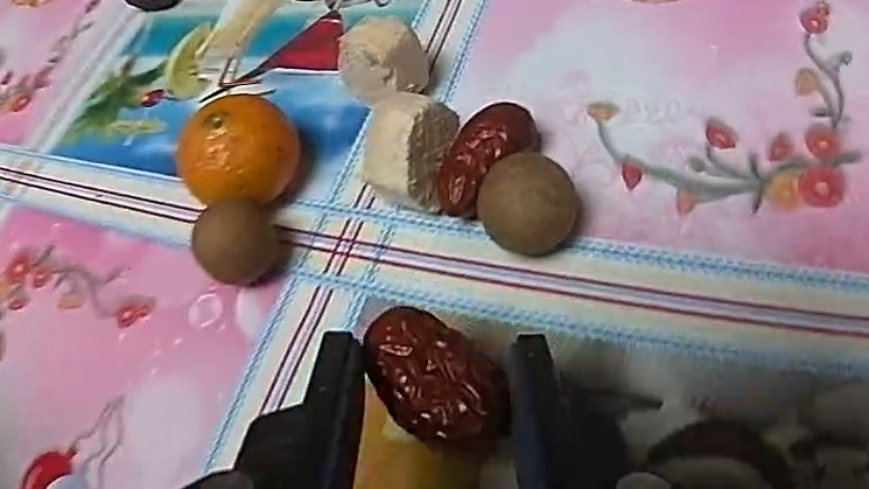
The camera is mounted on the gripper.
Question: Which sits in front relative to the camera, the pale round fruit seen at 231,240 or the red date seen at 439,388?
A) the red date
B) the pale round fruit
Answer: A

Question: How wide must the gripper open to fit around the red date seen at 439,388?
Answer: 19 mm

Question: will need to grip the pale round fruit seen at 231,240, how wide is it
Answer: 21 mm

